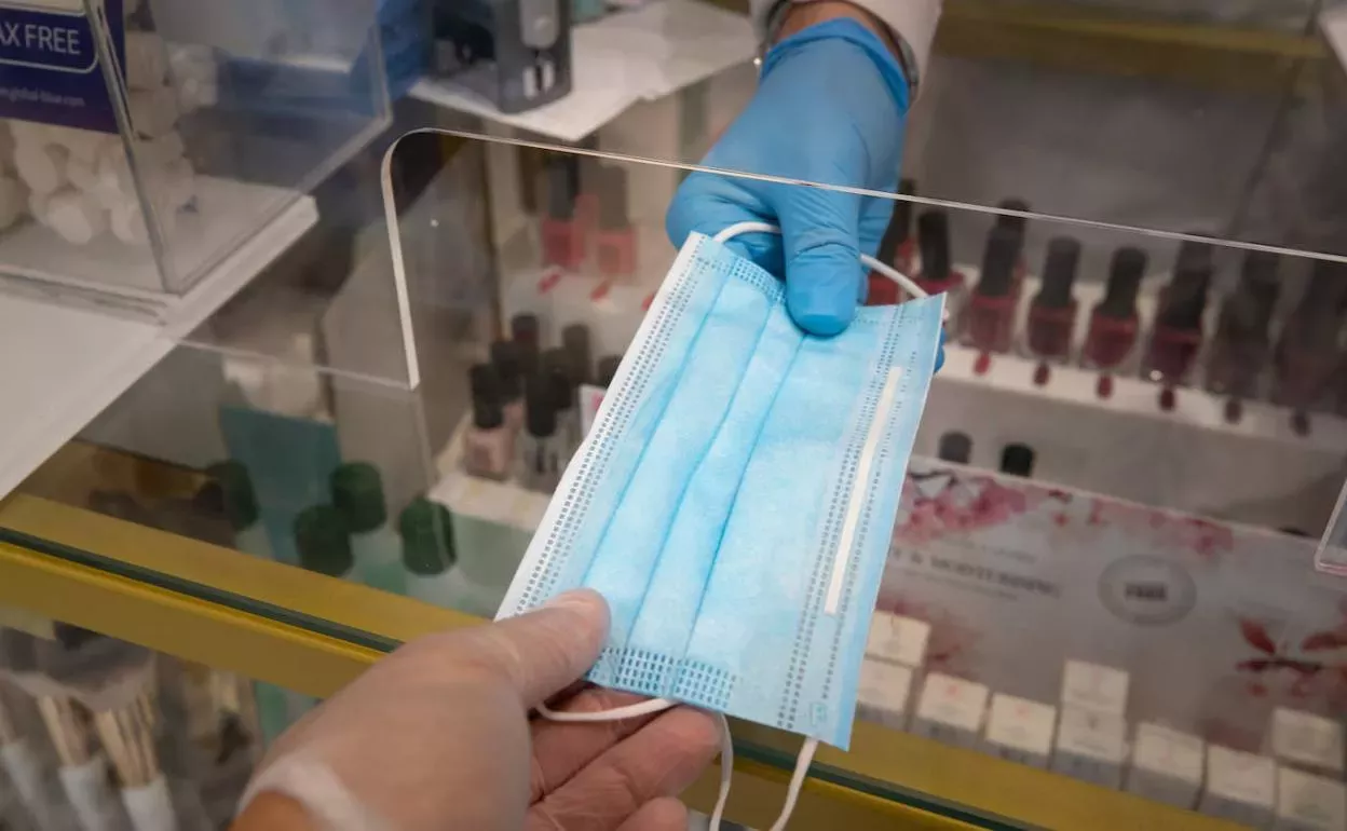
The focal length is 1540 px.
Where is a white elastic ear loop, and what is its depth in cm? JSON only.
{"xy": [865, 257], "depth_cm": 66.4}
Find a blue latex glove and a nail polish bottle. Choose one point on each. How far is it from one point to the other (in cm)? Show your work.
Blue latex glove: at (810, 142), depth ≈ 68.6 cm
Nail polish bottle: at (1243, 332), depth ≈ 74.0 cm
Difference in the image plane ≈ 22.8 cm
Depth difference = 74.0 - 68.6 = 5.4 cm
Distance = √(difference in the image plane² + depth difference²) = √(22.8² + 5.4²) = 23.4 cm
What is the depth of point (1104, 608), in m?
0.64
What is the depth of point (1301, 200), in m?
0.79
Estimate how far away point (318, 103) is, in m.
0.83
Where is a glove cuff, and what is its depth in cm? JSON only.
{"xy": [856, 39], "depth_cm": 76.7}
